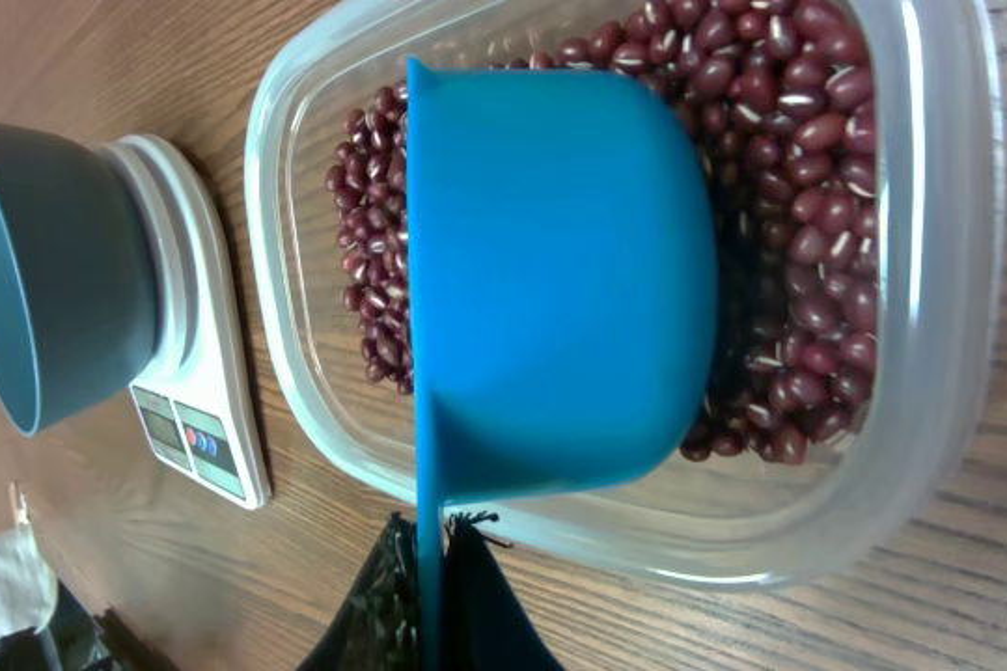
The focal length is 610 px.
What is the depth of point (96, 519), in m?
0.679
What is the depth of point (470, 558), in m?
0.077
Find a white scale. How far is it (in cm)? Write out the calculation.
Position in the image: (193, 399)
Opposite edges: (146, 137), (208, 487)
Size in pixels = √((208 − 146)² + (487 − 137)²) = 355 px
True size ≈ 21.6 cm
Depth = focal length × true size ÷ size in pixels = 610 × 21.6 ÷ 355 = 37.1 cm
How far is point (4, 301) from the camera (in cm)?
37.7
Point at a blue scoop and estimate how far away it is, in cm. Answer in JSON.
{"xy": [565, 245], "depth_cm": 9.3}
